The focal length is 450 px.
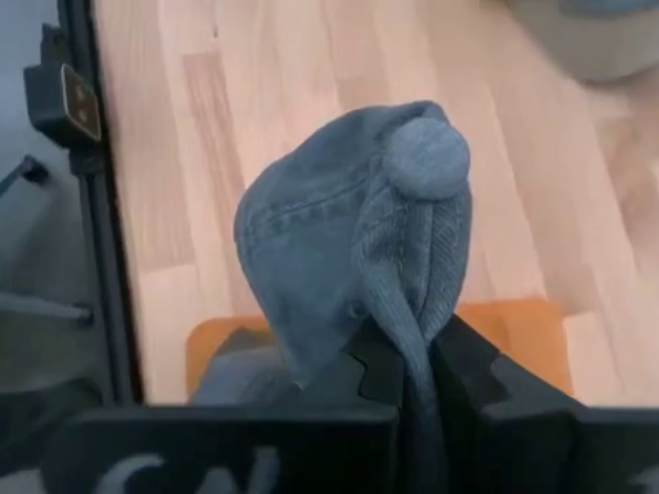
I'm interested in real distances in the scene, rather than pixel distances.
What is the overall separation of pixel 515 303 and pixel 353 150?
321mm

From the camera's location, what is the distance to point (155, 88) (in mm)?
387

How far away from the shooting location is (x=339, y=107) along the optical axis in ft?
1.288

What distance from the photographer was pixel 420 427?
7.4 centimetres

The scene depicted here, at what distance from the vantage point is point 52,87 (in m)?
0.322

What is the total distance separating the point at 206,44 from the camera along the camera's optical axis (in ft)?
1.300

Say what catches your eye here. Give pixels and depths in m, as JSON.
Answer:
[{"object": "orange bin", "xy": [521, 330], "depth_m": 0.369}]

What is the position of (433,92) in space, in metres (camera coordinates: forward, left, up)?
(0.401, -0.096, 0.143)

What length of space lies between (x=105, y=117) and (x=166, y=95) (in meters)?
0.053

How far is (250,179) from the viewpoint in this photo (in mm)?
379

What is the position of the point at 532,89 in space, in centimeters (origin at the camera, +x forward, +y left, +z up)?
(40.8, -19.5, 15.1)

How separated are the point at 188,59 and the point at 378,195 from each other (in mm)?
366

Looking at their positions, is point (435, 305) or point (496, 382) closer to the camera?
point (496, 382)

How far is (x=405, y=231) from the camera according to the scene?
84mm

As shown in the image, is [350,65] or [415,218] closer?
[415,218]

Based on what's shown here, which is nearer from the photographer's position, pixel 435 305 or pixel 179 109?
pixel 435 305

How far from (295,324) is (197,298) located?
0.270 m

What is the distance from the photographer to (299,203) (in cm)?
10.6
